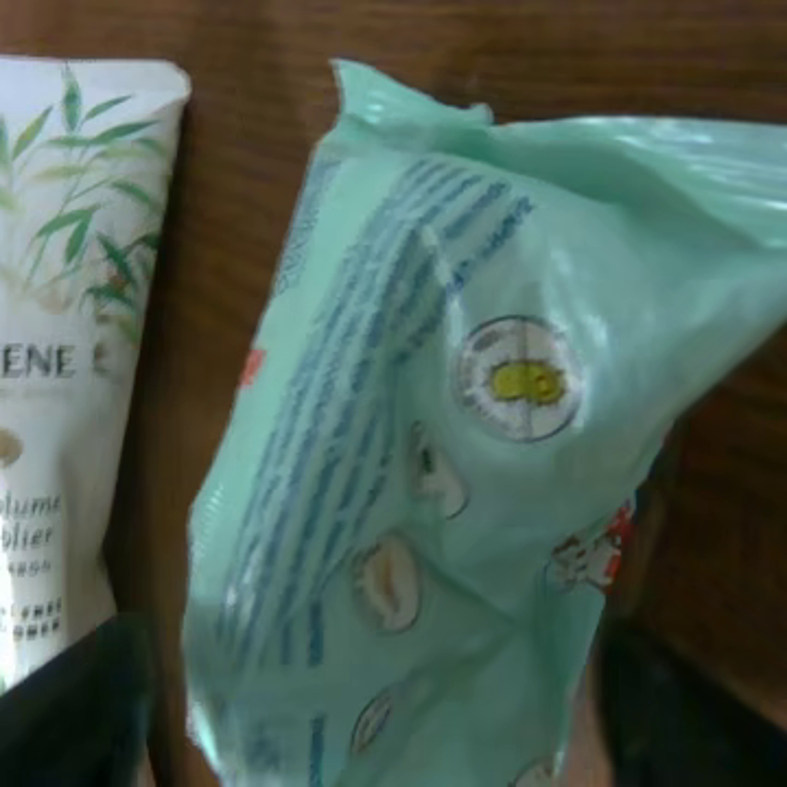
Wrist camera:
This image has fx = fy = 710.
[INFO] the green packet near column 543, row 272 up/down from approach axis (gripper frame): Up: 5.3 centimeters
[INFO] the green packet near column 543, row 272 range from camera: 7.0 centimeters
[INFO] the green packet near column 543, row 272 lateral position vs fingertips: Right: 1.7 centimeters
